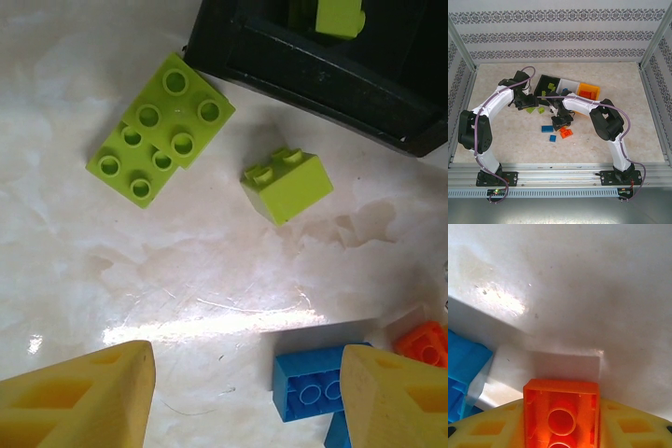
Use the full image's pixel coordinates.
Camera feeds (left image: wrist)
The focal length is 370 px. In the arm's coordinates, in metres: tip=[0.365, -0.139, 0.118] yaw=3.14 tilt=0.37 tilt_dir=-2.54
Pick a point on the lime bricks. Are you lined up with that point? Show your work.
Lime bricks: at (161, 126)
Going straight down, the gripper lands at: (187, 246)
Error right in the picture: about -0.013 m
Error up in the picture: about 0.059 m
Picture right, in the arm's axes = (cos(yaw), sin(yaw)) = (cos(3.14), sin(3.14)) = (-1.000, 0.002)
Picture up, in the arm's axes = (-sin(yaw), cos(yaw)) = (-0.002, -1.000)
Move = error right * picture right + error up * picture up = -0.013 * (-1.000, 0.002) + 0.059 * (-0.002, -1.000) = (0.013, -0.059) m
New position = tip + move = (0.365, -0.139) + (0.013, -0.059) = (0.378, -0.198) m
Distance to move = sqrt(0.013^2 + (-0.059)^2) = 0.060 m
Lined up (within 0.02 m)? 0.060 >= 0.02, so no
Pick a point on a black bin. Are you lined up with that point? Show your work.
Black bin: at (308, 84)
Going straight down, the gripper lands at: (187, 246)
Error right in the picture: about 0.045 m
Error up in the picture: about 0.076 m
Picture right, in the arm's axes = (cos(yaw), sin(yaw)) = (cos(3.14), sin(3.14)) = (-1.000, 0.002)
Picture up, in the arm's axes = (-sin(yaw), cos(yaw)) = (-0.002, -1.000)
Move = error right * picture right + error up * picture up = 0.045 * (-1.000, 0.002) + 0.076 * (-0.002, -1.000) = (-0.045, -0.076) m
New position = tip + move = (0.365, -0.139) + (-0.045, -0.076) = (0.320, -0.215) m
Distance to move = sqrt((-0.045)^2 + (-0.076)^2) = 0.088 m
Lined up (within 0.02 m)? 0.088 >= 0.02, so no
